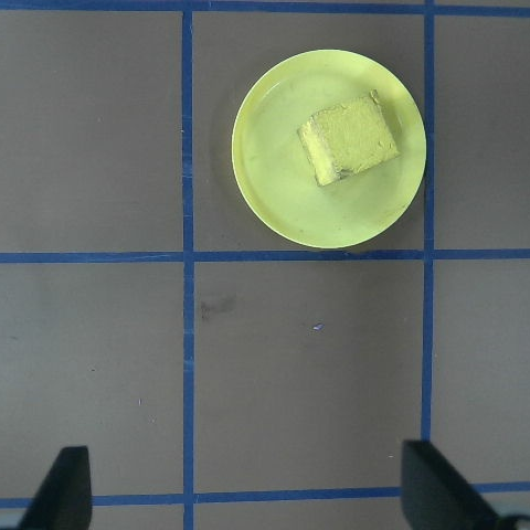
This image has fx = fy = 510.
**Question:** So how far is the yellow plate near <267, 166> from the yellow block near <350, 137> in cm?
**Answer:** 8.6

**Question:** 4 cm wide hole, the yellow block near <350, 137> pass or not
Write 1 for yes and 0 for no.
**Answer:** 0

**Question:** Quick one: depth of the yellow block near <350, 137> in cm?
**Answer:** 43.0

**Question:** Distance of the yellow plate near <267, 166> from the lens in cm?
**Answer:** 48.8

